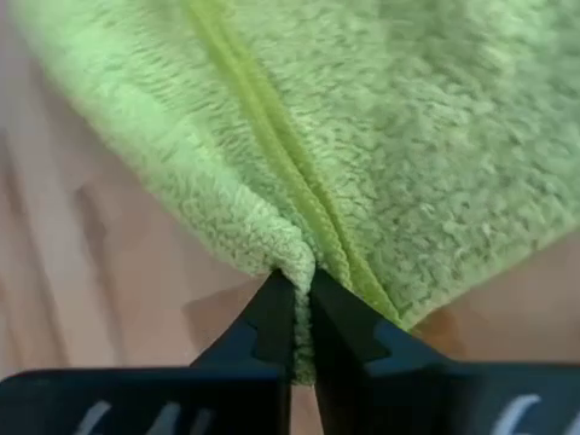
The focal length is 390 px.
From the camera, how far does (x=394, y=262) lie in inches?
4.03

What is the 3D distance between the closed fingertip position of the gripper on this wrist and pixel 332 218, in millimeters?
21

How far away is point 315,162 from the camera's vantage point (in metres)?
0.111

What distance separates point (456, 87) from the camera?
0.313 feet

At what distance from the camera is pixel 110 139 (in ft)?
0.459

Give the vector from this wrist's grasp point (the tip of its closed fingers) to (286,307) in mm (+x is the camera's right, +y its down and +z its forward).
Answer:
(-3, -1, -30)

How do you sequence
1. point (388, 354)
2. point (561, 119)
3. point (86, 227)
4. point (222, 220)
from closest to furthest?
1. point (388, 354)
2. point (561, 119)
3. point (222, 220)
4. point (86, 227)

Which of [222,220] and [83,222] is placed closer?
[222,220]

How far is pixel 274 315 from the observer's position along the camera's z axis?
0.075 meters

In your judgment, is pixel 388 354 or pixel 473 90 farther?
pixel 473 90

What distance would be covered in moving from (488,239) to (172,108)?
0.342 feet

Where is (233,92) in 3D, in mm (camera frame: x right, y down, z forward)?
(-18, -39, 123)

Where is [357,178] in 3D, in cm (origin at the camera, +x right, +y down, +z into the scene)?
(1.8, -1.1, 10.7)

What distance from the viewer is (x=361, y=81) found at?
0.347 ft

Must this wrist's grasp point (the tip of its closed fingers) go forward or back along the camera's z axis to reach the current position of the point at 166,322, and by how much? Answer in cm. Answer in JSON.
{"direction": "forward", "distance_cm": 3.1}

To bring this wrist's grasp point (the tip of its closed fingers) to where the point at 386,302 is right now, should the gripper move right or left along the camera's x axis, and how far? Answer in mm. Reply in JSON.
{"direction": "right", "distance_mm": 22}

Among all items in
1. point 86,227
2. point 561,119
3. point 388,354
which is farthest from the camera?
point 86,227

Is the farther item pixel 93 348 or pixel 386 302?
pixel 93 348

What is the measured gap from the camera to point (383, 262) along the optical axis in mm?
104

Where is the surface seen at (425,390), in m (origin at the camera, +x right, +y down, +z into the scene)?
(0.014, 0.018, 0.041)

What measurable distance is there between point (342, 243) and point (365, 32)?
0.056m

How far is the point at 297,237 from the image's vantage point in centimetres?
11.0

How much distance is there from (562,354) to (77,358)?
17.8cm

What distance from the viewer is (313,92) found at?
112mm

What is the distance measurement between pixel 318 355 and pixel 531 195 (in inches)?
2.25

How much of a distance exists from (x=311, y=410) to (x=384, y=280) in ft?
0.150

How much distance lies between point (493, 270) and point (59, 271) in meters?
0.171
